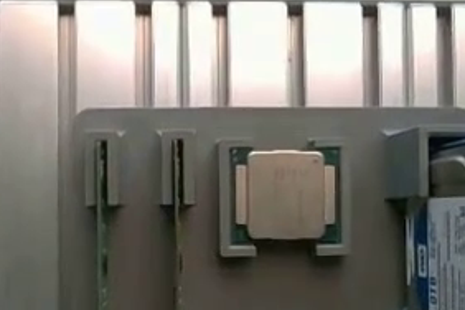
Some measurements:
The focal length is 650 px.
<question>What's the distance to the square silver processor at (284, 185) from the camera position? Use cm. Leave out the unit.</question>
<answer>31.7</answer>
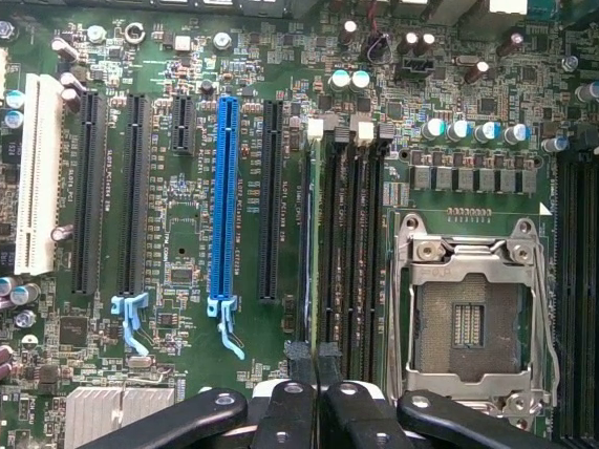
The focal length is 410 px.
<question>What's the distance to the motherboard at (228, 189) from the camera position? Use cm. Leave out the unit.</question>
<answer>18.6</answer>
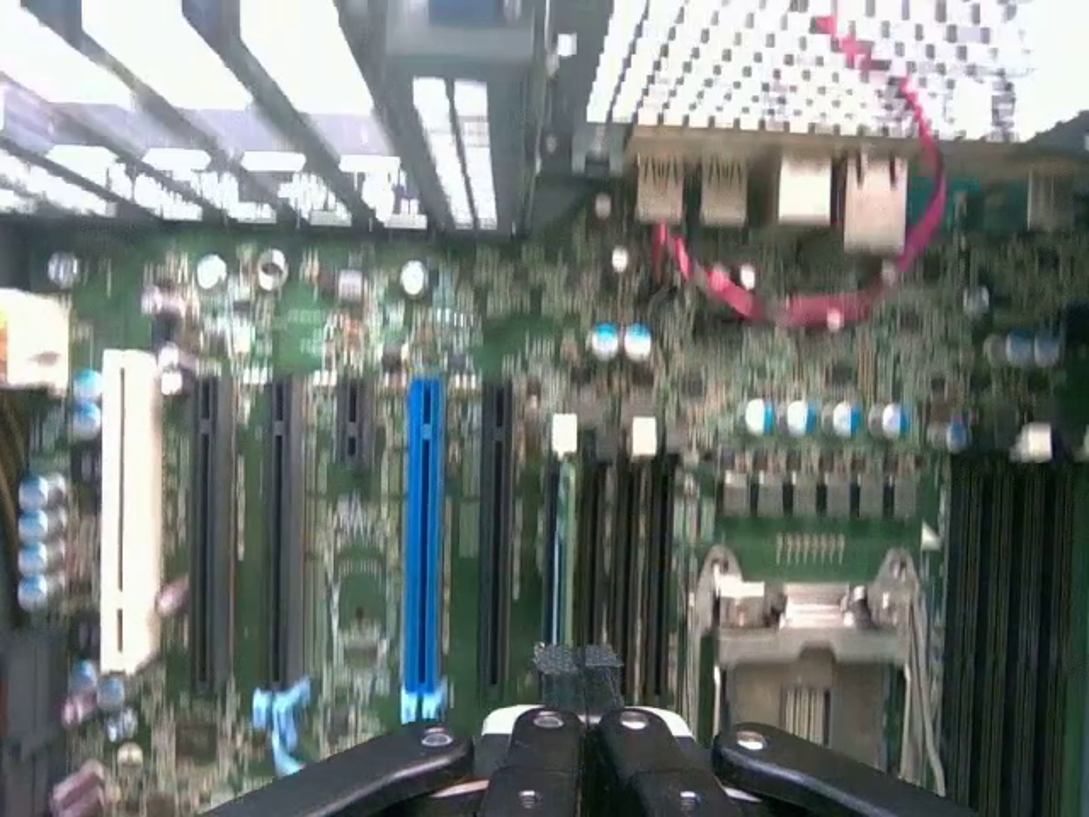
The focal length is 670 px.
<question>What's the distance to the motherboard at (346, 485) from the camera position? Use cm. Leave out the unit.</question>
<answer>19.9</answer>
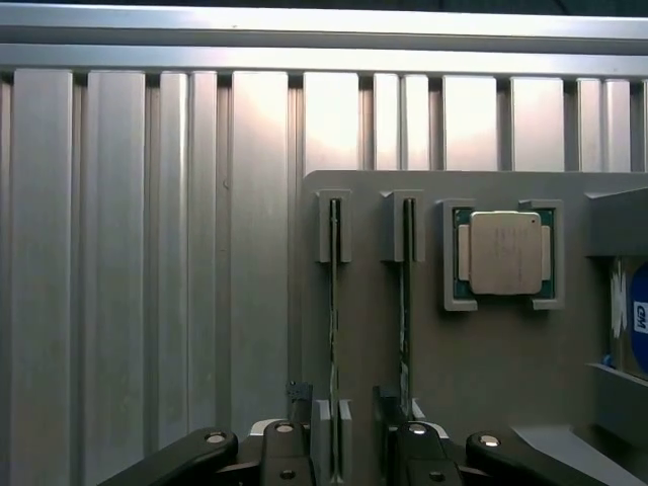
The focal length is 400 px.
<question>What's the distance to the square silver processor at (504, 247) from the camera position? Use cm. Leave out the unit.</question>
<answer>20.4</answer>
